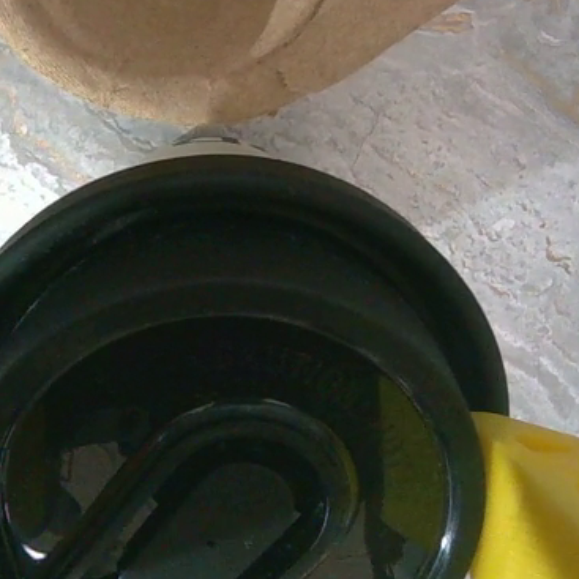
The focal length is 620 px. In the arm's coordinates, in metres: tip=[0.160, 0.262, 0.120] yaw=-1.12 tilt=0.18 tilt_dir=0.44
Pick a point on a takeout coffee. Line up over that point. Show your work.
Takeout coffee: at (212, 374)
Going straight down, the gripper lands at: (220, 450)
Gap right in the picture ~ -0.001 m
Gap up in the picture ~ 0.021 m
Picture right, in the arm's axes = (cos(yaw), sin(yaw)) = (cos(-1.12), sin(-1.12)) = (0.436, -0.900)
Picture up, in the arm's axes = (-sin(yaw), cos(yaw)) = (0.900, 0.436)
Move = gap right * picture right + gap up * picture up = -0.001 * (0.436, -0.900) + 0.021 * (0.900, 0.436) = (0.018, 0.010) m
Goal = tip + move = (0.160, 0.262) + (0.018, 0.010) = (0.178, 0.272) m
Length of the move = sqrt(0.018**2 + 0.010**2) = 0.021 m
Lined up to begin with (within 0.02 m)? 0.021 >= 0.02, so no
